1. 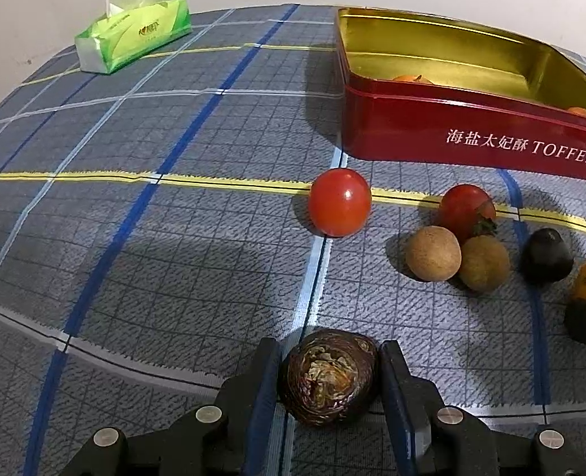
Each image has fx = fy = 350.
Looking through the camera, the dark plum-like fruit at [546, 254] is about 128 mm away.
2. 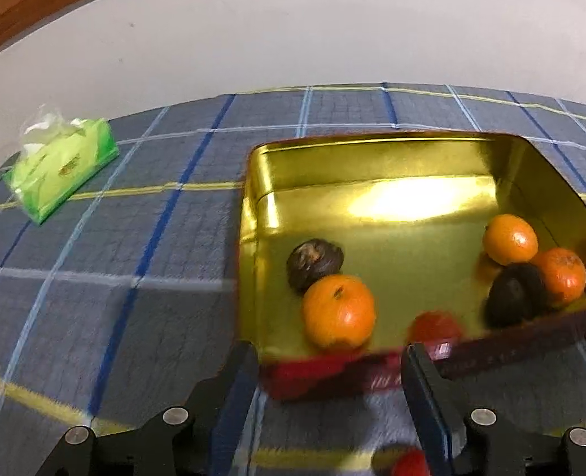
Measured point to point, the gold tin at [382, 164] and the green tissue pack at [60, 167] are 330 mm apart.
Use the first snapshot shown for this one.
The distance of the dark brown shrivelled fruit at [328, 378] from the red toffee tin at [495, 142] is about 167 mm.
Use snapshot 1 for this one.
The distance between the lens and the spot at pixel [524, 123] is 163 mm.
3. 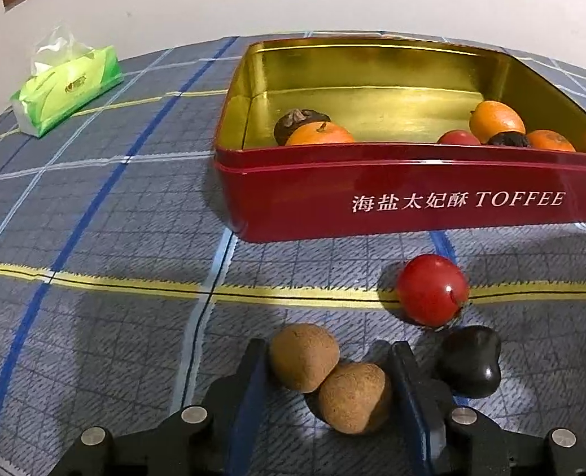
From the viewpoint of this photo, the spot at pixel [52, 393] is 119 mm away.
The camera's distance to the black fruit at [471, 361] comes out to 101 mm.
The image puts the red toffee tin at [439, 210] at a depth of 155 mm.
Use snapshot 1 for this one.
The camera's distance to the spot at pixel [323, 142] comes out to 211 mm.
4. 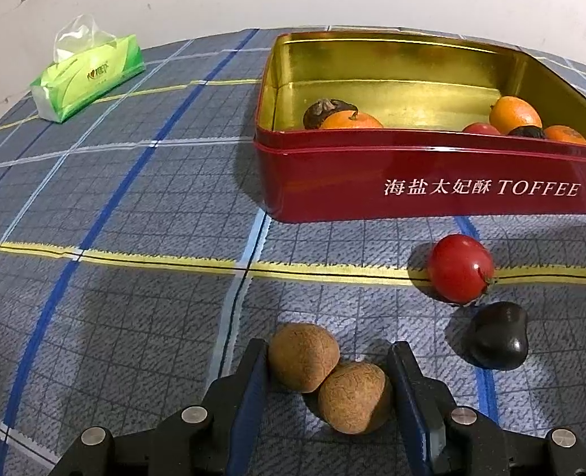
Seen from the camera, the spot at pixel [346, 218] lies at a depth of 172 mm.
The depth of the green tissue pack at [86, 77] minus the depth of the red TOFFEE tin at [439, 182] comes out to 163 mm.
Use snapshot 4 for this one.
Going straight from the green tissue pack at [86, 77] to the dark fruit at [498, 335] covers 437 mm.
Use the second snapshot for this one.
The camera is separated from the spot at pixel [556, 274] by 169 mm.
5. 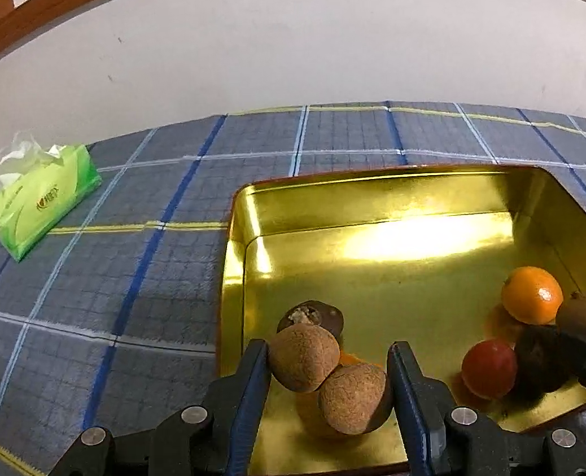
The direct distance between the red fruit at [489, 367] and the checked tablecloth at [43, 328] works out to 303 mm.
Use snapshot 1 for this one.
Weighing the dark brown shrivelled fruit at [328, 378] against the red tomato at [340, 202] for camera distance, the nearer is the dark brown shrivelled fruit.
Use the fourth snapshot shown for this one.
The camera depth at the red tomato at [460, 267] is 124 mm.
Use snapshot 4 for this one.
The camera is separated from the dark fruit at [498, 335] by 105 mm.
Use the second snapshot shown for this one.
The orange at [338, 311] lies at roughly 170 mm from the camera.
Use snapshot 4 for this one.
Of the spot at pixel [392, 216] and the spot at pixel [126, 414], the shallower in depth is the spot at pixel [126, 414].
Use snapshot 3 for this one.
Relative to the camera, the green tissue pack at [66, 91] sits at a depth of 311 mm.
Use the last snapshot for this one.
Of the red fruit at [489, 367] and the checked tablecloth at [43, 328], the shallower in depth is the red fruit.
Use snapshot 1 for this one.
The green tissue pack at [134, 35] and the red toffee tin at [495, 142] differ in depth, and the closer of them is the red toffee tin.
